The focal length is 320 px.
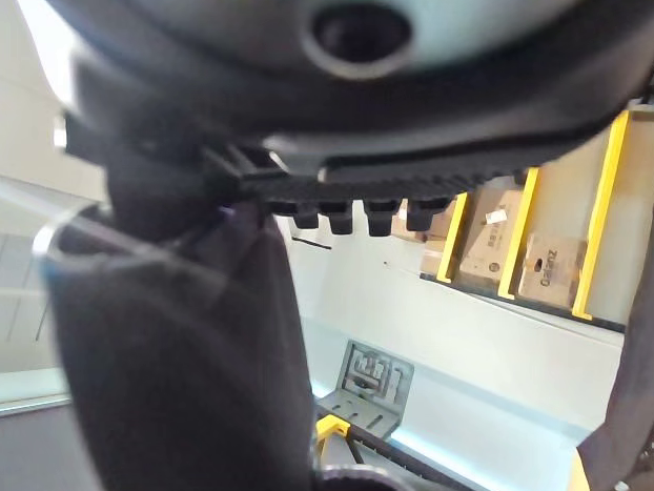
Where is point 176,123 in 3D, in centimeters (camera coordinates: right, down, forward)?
(-2.8, -2.2, 5.9)

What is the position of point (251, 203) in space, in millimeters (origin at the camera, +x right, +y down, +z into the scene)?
(-17, -9, 72)

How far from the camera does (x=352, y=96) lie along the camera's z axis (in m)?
0.054

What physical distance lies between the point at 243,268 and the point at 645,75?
0.077m

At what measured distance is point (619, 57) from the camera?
0.046m

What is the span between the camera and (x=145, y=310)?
59mm

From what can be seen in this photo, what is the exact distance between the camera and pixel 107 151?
0.063 meters

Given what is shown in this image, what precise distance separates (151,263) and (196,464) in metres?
0.038

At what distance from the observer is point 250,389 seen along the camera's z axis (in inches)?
2.44

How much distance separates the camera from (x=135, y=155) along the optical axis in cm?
6.3

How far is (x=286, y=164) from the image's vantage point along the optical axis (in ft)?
0.211

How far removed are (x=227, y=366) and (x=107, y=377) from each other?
0.021 m

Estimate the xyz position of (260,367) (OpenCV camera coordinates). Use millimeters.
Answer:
(-13, 24, 62)

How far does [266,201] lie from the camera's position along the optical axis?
0.074 meters

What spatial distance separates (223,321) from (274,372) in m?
0.014

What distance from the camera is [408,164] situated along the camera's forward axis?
2.40 inches

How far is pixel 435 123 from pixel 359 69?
16mm

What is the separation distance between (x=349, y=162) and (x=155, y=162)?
1.54 inches
